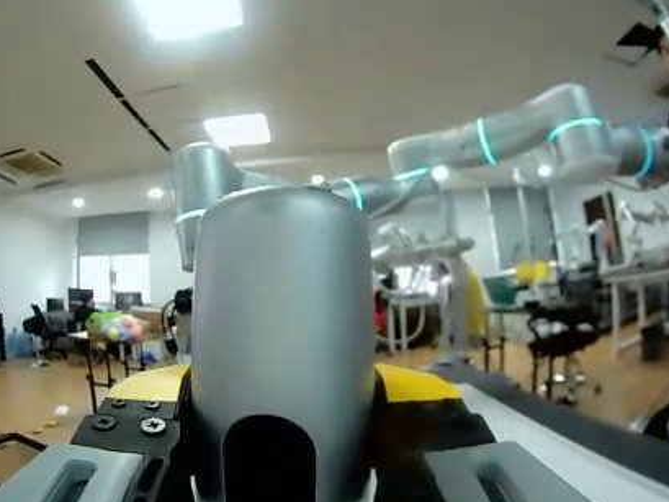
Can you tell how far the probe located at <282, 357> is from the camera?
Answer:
I'd estimate 7.6cm.
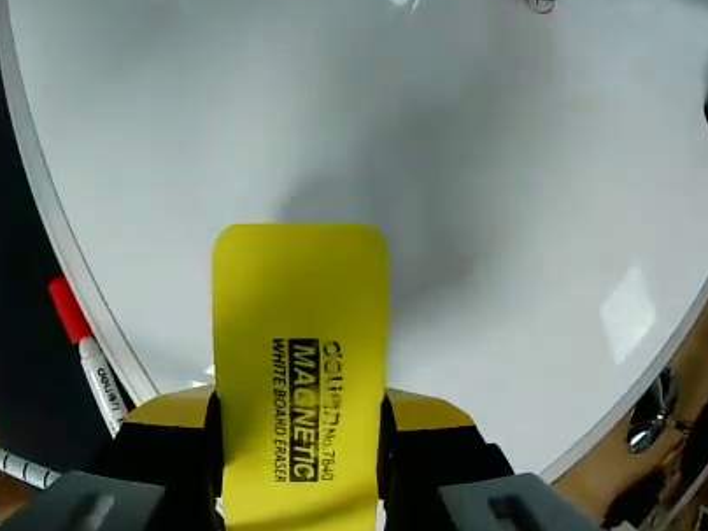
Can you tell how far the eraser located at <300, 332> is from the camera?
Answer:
I'd estimate 10.4cm.
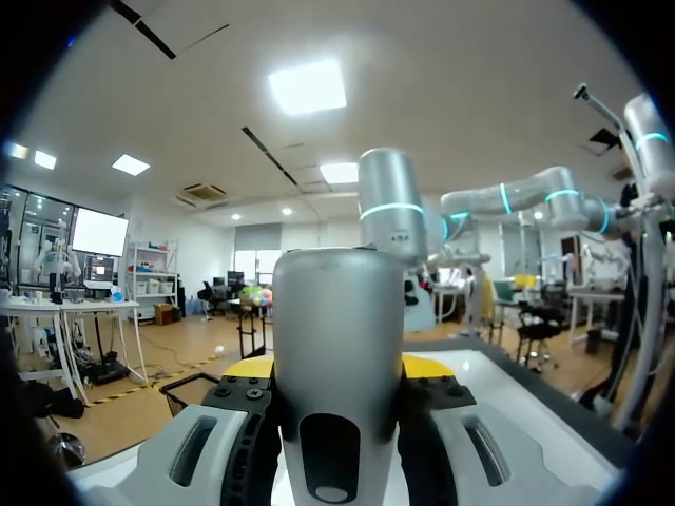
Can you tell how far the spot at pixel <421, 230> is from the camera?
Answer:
I'd estimate 30.3cm.
